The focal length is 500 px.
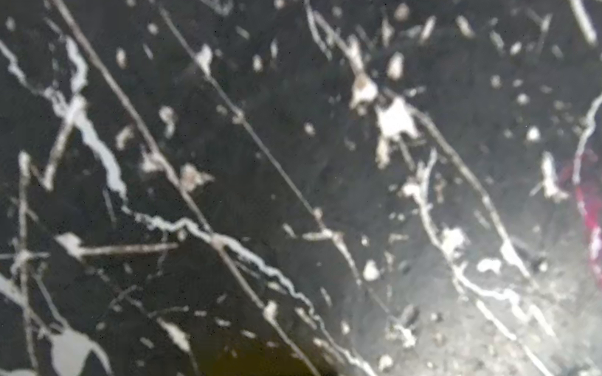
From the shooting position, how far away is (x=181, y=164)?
8.4cm

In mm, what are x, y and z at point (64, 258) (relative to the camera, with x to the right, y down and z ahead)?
(-41, 12, 84)

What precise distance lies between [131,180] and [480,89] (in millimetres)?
60

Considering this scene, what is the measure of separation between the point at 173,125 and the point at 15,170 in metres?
0.027

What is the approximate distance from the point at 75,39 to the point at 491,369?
9.1 centimetres

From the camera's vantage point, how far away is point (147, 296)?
85mm

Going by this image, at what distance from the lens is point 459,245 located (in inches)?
3.52

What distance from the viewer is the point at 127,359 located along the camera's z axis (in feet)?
0.281

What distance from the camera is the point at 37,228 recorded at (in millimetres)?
83

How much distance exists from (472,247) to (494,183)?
0.011 m

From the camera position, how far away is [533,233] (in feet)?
0.296

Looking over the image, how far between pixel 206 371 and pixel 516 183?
64 mm

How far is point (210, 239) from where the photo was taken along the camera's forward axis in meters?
0.086

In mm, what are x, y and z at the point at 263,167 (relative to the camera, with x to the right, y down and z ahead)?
(-6, -3, 85)

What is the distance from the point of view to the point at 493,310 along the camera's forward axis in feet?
0.299

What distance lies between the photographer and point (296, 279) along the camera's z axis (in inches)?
3.44

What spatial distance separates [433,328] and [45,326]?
0.070m

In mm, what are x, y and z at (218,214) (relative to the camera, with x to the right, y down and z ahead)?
(-14, 5, 85)
